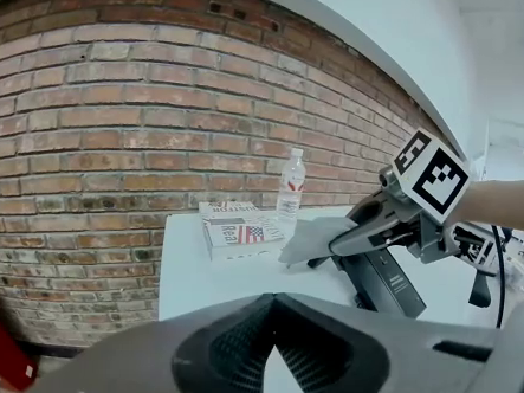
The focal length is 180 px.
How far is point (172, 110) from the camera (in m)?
0.410
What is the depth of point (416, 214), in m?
0.161
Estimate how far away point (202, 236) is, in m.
0.414
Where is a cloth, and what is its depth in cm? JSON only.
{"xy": [311, 238], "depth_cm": 25.5}
